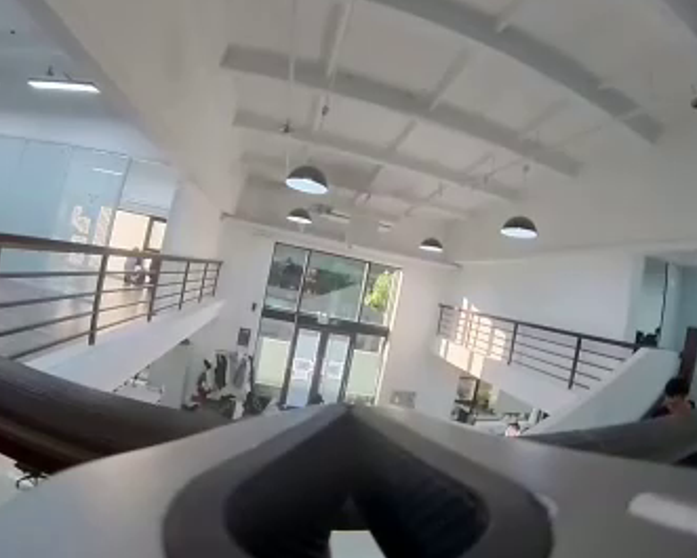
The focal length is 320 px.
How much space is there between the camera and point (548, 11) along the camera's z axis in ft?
6.209

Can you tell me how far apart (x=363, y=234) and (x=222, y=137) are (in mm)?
3374

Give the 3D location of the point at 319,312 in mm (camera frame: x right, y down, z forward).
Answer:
(-681, 785, 7333)

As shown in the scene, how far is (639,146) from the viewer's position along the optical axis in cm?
309.7

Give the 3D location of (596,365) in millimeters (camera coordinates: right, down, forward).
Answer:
(3301, 1202, 3590)

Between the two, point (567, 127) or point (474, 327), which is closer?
point (567, 127)

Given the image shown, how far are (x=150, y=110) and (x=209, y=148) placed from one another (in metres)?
1.910

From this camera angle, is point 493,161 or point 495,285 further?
point 495,285

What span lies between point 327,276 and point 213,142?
3.974 meters

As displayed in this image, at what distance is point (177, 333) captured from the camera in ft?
13.817

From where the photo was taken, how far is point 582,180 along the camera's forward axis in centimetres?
397.7

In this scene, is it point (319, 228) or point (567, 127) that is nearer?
point (567, 127)

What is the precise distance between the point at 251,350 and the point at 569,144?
23.431 feet

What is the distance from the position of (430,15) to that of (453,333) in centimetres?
606.9

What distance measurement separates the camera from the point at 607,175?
3.569m

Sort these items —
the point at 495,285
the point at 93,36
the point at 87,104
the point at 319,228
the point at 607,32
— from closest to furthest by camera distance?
the point at 93,36 → the point at 607,32 → the point at 87,104 → the point at 495,285 → the point at 319,228

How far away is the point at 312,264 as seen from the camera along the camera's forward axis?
7.256 m

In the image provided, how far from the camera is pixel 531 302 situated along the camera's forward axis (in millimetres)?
5057

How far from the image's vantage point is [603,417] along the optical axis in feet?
7.263

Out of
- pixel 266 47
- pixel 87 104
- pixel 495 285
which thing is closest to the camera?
pixel 266 47

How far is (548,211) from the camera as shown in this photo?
457.5 centimetres

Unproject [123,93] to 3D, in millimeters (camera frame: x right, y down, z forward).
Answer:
(-1648, -1324, 1818)

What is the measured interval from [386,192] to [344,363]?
4.045 meters
